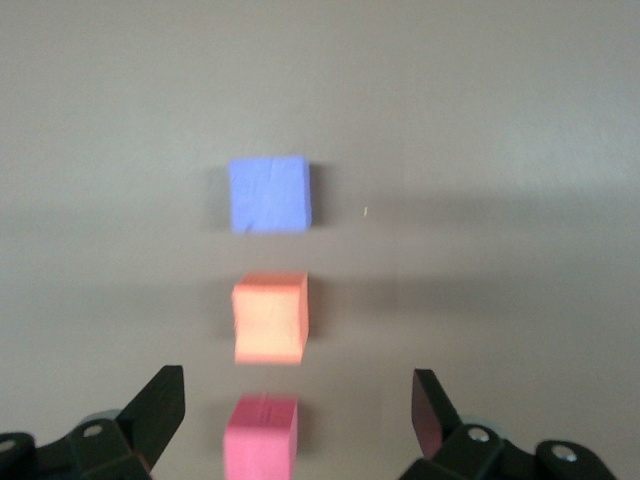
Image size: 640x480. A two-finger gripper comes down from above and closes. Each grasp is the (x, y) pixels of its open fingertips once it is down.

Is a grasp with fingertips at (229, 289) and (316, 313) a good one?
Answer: Yes

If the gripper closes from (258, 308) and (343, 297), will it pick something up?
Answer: No

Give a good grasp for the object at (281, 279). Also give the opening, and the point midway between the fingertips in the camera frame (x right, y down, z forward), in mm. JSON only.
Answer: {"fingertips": [[232, 311], [315, 315]], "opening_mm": 77, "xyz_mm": [-45, 64, 355]}

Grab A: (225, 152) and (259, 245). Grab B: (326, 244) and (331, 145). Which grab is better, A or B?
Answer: A

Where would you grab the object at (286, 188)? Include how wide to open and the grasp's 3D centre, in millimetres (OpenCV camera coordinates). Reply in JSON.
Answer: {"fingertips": [[228, 194], [321, 193]], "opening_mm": 82, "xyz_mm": [-43, -44, 342]}

